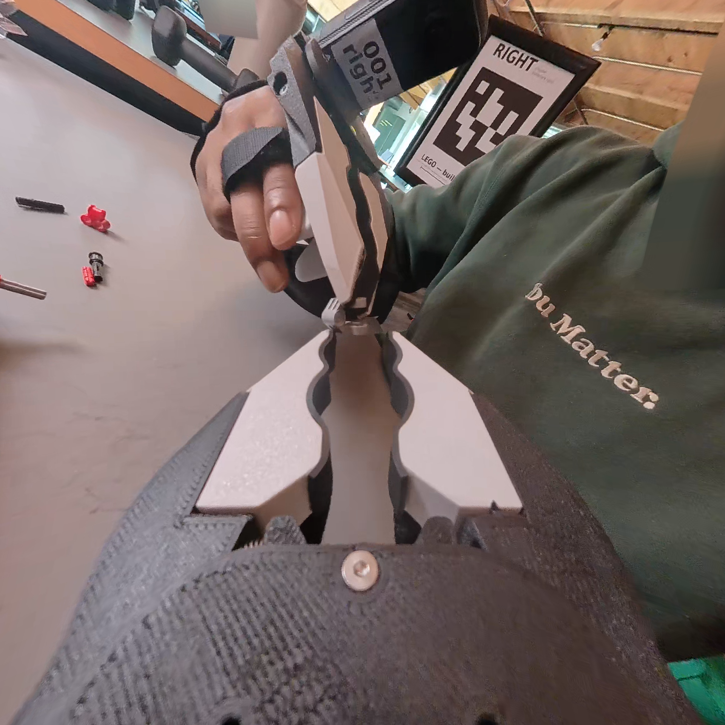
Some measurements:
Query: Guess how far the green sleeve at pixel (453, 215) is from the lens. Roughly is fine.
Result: roughly 36 centimetres
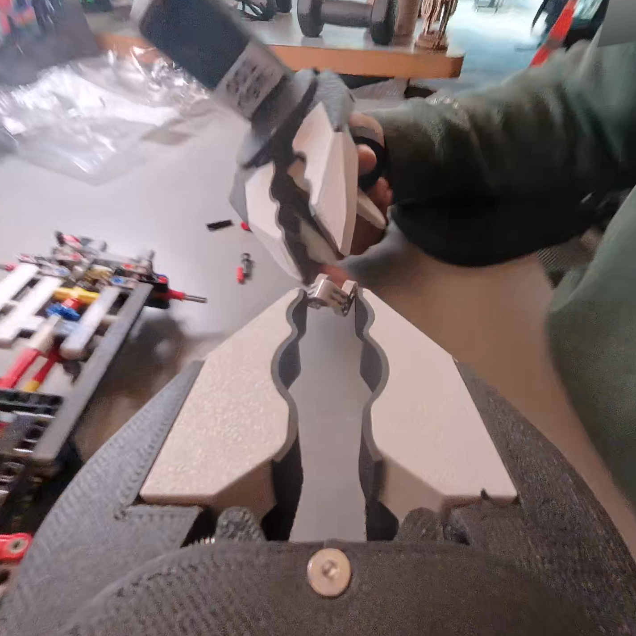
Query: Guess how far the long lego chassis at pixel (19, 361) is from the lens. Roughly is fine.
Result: roughly 18 centimetres
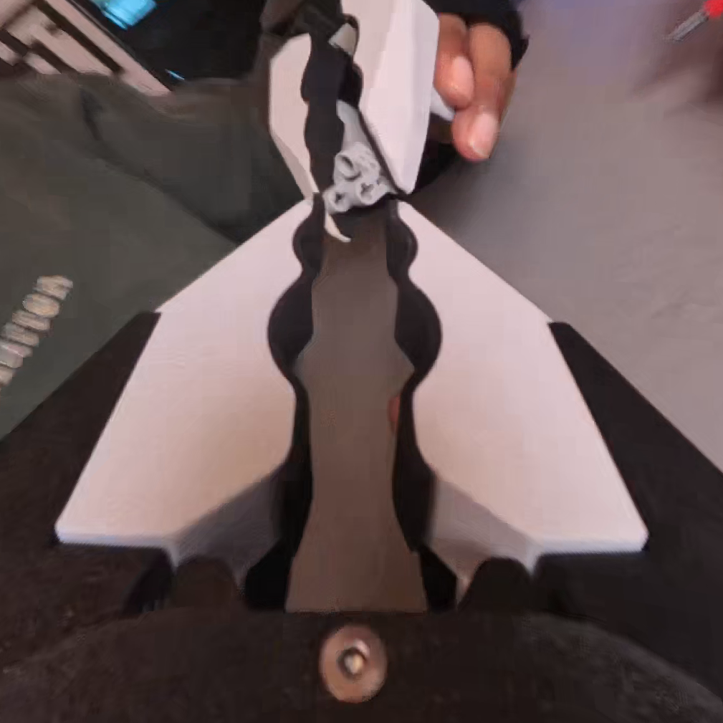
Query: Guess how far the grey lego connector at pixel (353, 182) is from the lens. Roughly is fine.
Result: roughly 15 centimetres
